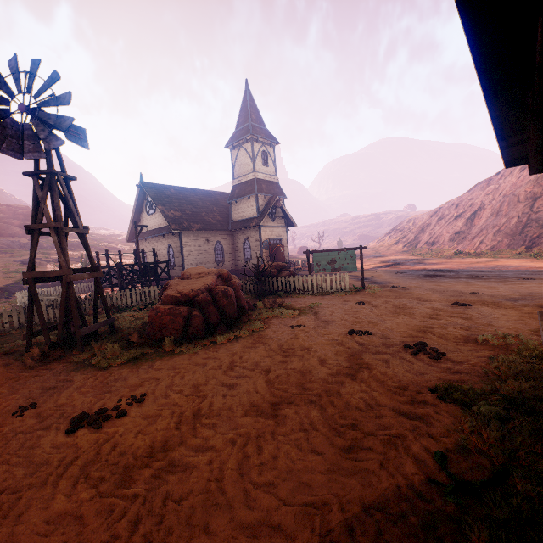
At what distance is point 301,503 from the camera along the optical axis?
2631 mm

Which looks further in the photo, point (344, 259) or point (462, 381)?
point (344, 259)

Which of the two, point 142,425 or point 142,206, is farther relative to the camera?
point 142,206

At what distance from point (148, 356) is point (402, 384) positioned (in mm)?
5985

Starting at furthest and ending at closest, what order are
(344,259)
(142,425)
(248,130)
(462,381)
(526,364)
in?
(248,130) > (344,259) > (526,364) > (462,381) > (142,425)

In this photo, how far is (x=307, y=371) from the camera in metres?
5.44

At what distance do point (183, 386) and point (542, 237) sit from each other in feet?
120

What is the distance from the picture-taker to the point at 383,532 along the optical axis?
229 cm

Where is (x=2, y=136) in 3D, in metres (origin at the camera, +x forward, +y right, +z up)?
(7.75, -7.67, 3.86)

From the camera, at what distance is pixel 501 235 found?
102 ft

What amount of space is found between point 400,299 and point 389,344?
534 centimetres

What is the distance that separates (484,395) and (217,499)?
3.98 meters

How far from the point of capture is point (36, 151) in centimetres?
773

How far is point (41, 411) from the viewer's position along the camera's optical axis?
4738mm

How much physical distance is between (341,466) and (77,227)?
392 inches

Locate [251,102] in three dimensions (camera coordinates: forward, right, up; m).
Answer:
(27.23, -2.00, 16.98)

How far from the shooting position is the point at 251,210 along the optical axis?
2623 centimetres

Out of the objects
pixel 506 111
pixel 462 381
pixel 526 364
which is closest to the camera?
pixel 506 111

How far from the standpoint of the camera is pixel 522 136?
11.8ft

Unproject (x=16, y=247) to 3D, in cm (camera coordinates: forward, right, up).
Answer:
(4091, -3841, 364)

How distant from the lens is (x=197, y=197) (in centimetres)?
2950

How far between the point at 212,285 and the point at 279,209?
18646 millimetres

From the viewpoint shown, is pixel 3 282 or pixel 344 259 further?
pixel 3 282
